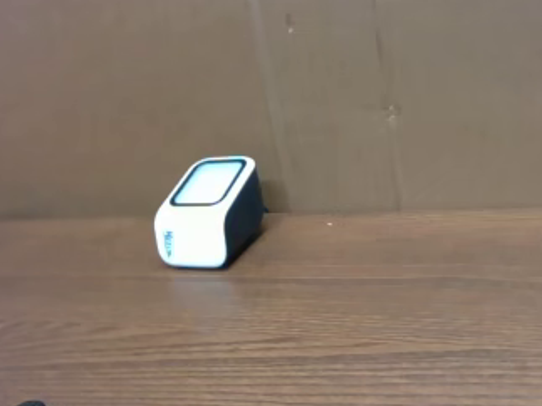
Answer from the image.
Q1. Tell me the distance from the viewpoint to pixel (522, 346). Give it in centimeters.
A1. 37.4 centimeters

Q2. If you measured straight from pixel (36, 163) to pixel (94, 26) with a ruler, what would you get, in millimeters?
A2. 268 millimeters

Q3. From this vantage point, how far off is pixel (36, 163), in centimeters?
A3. 89.9 centimeters

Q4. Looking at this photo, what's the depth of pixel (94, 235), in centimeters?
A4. 78.9 centimeters

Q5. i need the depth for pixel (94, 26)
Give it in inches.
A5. 29.1 inches

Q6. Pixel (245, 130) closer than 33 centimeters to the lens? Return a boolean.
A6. false

